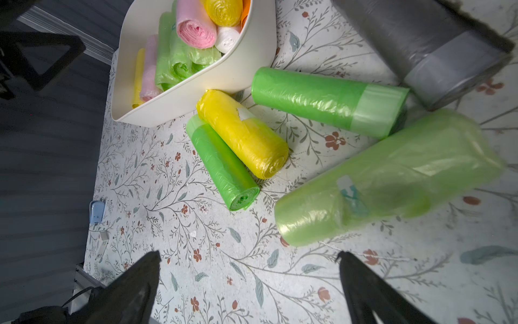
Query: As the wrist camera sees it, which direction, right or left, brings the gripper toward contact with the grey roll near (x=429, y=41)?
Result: Right
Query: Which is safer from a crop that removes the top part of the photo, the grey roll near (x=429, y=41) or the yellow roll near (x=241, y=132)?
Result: The yellow roll
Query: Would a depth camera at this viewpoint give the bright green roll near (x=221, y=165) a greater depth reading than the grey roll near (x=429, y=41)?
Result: Yes
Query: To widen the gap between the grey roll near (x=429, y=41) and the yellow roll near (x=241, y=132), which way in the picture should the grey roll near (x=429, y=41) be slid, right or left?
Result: Right
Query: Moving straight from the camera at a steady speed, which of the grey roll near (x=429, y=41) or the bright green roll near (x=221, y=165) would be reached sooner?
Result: The grey roll
